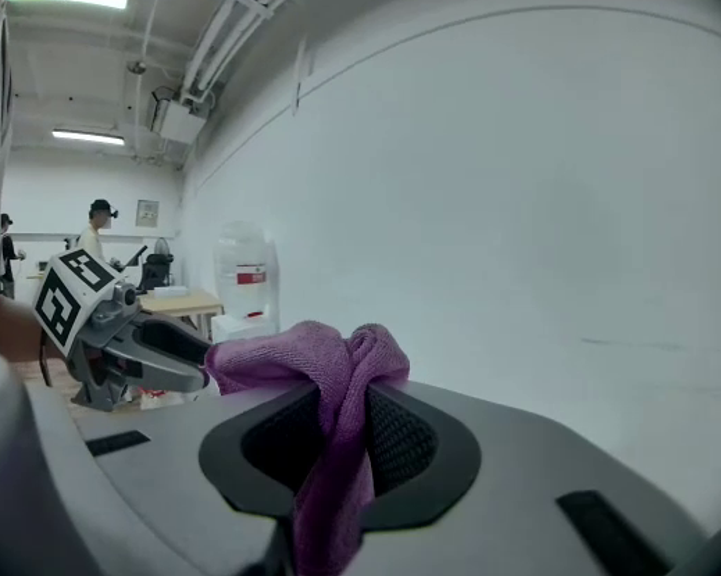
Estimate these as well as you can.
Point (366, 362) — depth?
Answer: Approximately 10.5 centimeters.
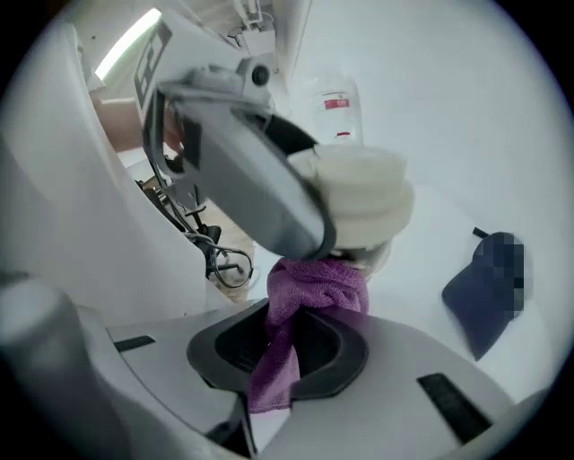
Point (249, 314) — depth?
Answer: Approximately 6.0 centimeters.
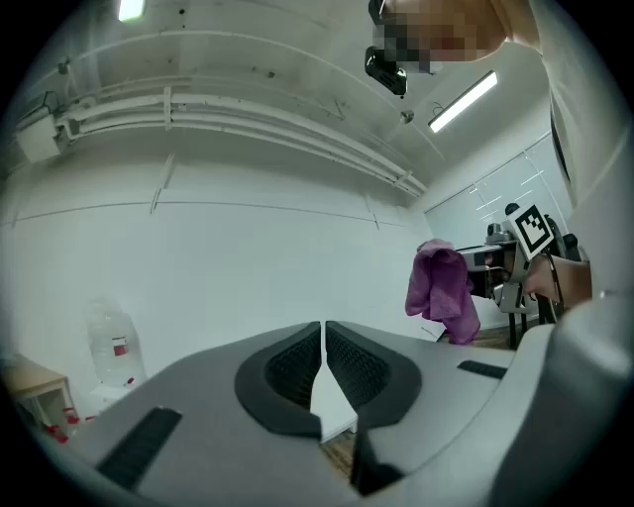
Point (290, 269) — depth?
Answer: Approximately 121.2 centimeters.
